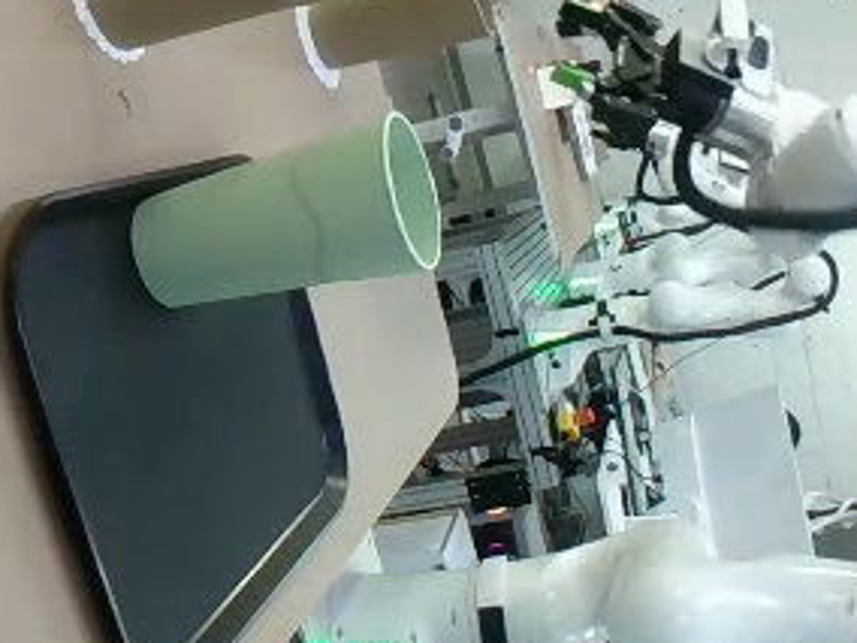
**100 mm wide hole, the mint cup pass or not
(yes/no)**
Yes.

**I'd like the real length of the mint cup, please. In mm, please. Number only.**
173

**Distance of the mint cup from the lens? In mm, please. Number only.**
549

